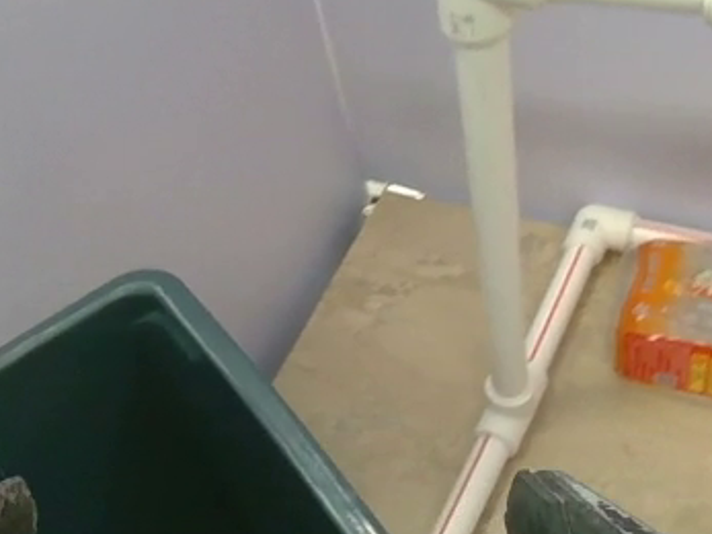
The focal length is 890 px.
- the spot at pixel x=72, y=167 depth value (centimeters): 53.1
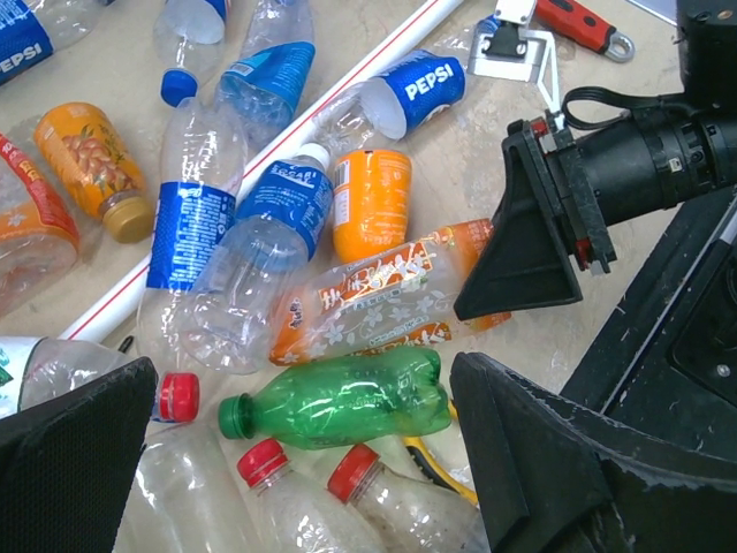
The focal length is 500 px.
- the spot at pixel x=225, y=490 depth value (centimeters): 31.9
